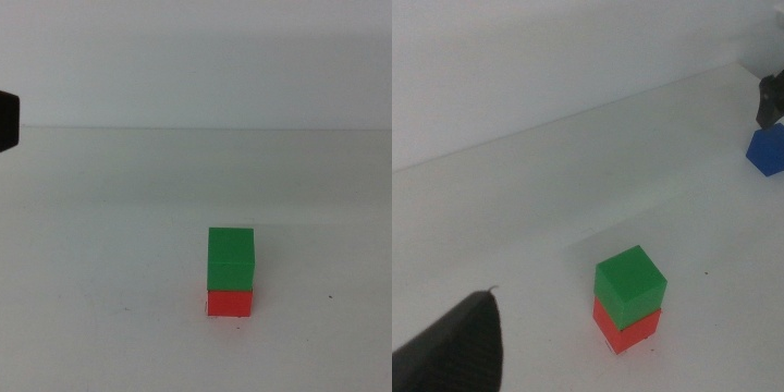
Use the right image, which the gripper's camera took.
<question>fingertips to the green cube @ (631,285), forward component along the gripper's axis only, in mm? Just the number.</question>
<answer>287</answer>
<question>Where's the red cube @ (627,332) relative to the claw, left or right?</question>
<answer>left</answer>
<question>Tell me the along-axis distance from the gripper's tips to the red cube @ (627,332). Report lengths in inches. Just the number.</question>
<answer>11.9</answer>
